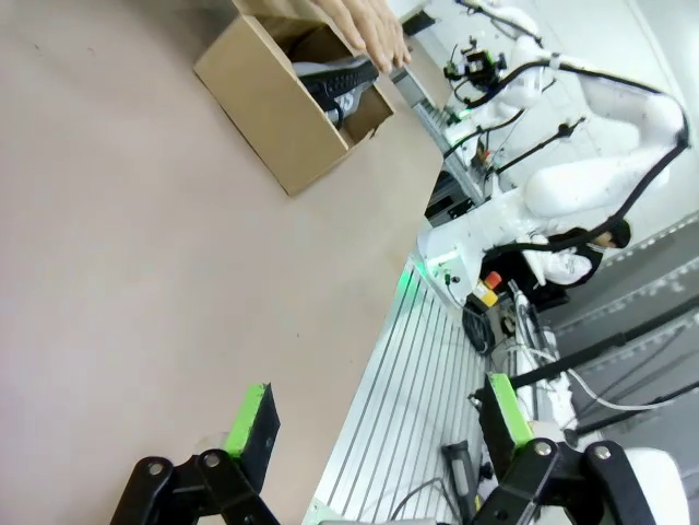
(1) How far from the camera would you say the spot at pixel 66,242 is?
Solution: Roughly 0.21 metres
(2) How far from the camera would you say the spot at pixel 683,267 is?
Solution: Roughly 2.60 metres
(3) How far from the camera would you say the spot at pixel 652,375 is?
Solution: Roughly 2.40 metres
